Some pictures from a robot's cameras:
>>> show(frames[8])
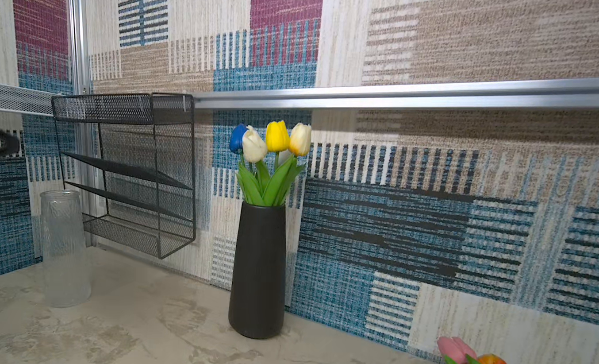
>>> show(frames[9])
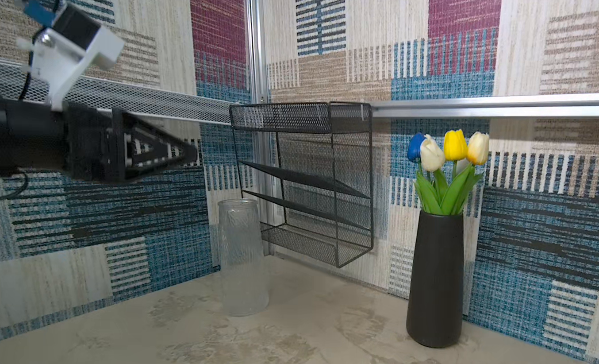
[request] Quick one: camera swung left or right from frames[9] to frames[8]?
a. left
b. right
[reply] b. right
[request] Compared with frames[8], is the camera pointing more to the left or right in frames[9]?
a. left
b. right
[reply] a. left
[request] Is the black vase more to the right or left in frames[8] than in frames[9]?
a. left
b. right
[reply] a. left
